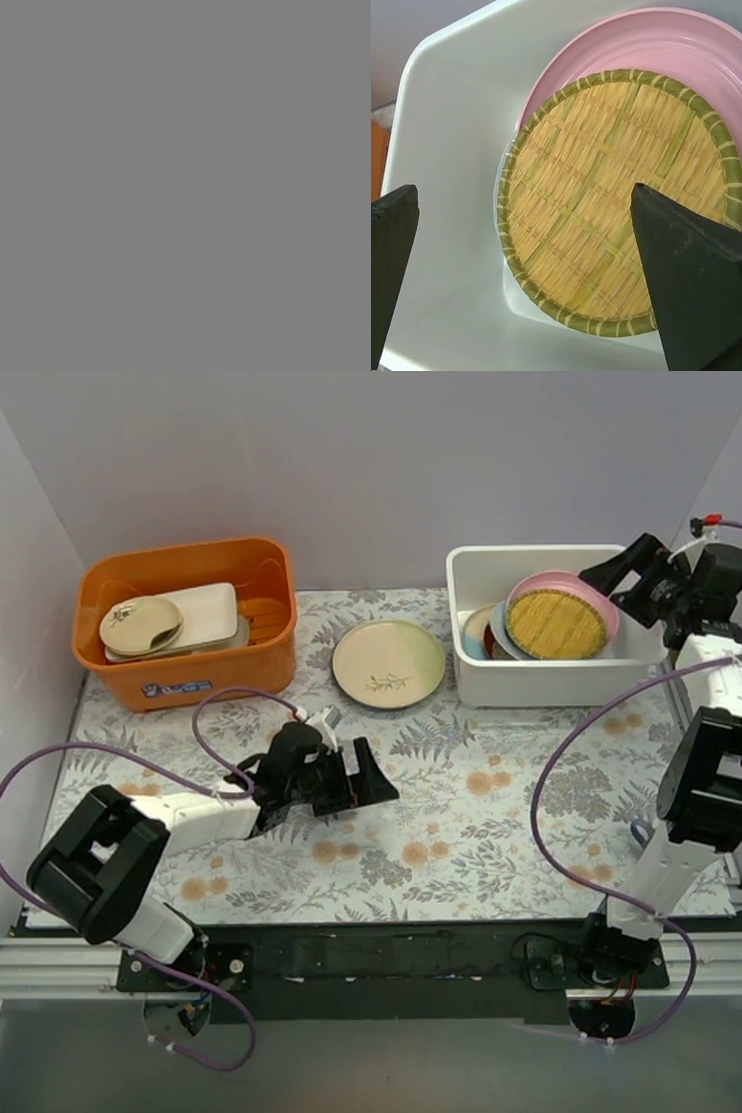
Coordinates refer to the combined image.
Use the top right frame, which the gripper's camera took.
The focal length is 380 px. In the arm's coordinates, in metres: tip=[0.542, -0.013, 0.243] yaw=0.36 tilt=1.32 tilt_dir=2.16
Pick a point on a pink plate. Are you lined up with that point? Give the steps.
Pink plate: at (719, 55)
Spot straight below the gripper: (650, 228)
Offset right in the picture ≈ 0.060 m
Offset up in the picture ≈ 0.094 m
Picture right, in the arm's axes = (cos(yaw), sin(yaw)) = (cos(0.36), sin(0.36)) = (0.936, 0.352)
Picture up, in the arm's axes = (-sin(yaw), cos(yaw)) = (-0.352, 0.936)
Move = offset right · picture right + offset up · picture up = 0.060 · (0.936, 0.352) + 0.094 · (-0.352, 0.936) = (0.023, 0.109) m
Goal = tip + move = (0.542, -0.013) + (0.023, 0.109) = (0.565, 0.096) m
Length of the move = √(0.023² + 0.109²) = 0.111 m
Lined up (within 0.02 m)? 0.111 ≥ 0.02, so no
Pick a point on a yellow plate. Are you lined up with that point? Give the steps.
Yellow plate: at (619, 204)
Spot straight below the gripper: (650, 228)
Offset right in the picture ≈ -0.022 m
Offset up in the picture ≈ 0.019 m
Picture right, in the arm's axes = (cos(yaw), sin(yaw)) = (cos(0.36), sin(0.36)) = (0.936, 0.352)
Picture up, in the arm's axes = (-sin(yaw), cos(yaw)) = (-0.352, 0.936)
Move = offset right · picture right + offset up · picture up = -0.022 · (0.936, 0.352) + 0.019 · (-0.352, 0.936) = (-0.027, 0.010) m
Goal = tip + move = (0.542, -0.013) + (-0.027, 0.010) = (0.515, -0.003) m
Length of the move = √((-0.027)² + 0.010²) = 0.029 m
Lined up (within 0.02 m)? 0.029 ≥ 0.02, so no
